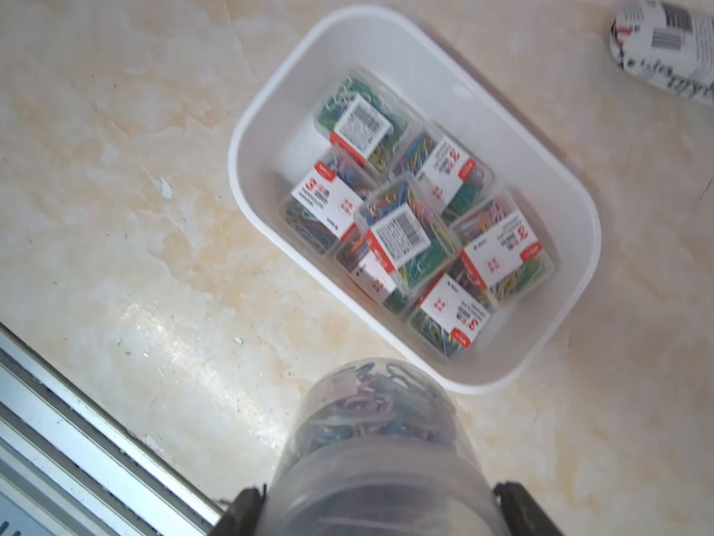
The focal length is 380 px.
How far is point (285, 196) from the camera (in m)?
0.311
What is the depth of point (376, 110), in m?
0.292
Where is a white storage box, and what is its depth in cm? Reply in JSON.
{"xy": [369, 37], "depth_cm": 26.7}
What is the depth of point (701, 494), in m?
0.347
